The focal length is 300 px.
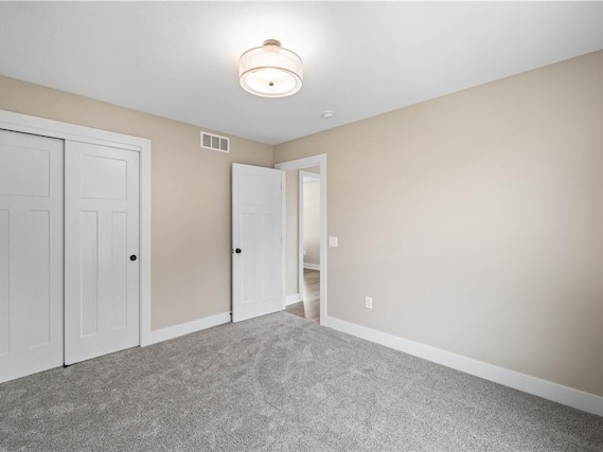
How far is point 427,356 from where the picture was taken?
2.91 metres

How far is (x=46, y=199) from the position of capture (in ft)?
8.20

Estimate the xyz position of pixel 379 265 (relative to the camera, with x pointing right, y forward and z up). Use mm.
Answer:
(842, 3276, -423)

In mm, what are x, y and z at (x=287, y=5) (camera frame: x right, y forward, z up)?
(-77, 1620, 1196)

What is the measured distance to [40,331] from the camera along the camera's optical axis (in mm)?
2484

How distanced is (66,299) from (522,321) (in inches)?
152

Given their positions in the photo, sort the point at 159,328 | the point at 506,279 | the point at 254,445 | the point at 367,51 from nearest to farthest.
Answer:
the point at 254,445
the point at 367,51
the point at 506,279
the point at 159,328

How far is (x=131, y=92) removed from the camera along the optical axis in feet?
8.58

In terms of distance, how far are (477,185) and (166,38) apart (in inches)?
103

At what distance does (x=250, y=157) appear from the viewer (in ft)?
13.6

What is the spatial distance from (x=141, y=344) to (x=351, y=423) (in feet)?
7.46

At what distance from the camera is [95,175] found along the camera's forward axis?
9.11 ft

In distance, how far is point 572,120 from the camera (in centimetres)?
220

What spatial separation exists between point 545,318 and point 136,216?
3700 millimetres

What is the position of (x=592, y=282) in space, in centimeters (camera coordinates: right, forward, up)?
(199, 214, -38)

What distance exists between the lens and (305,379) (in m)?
2.47

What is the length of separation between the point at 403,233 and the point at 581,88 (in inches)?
65.3

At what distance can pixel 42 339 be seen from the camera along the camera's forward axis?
98.2 inches

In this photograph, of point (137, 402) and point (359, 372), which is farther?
point (359, 372)

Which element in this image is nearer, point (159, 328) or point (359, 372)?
point (359, 372)

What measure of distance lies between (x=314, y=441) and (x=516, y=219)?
7.19 feet

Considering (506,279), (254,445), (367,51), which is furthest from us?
(506,279)

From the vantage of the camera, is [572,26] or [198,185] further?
[198,185]
